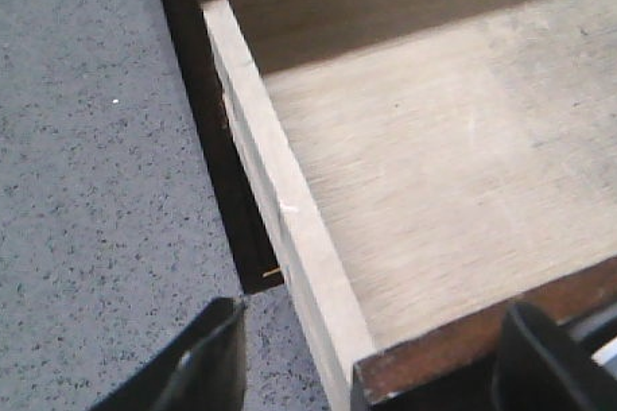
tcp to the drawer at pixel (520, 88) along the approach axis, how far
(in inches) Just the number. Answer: 6.9
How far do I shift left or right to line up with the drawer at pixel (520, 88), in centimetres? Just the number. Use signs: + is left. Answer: -6.3
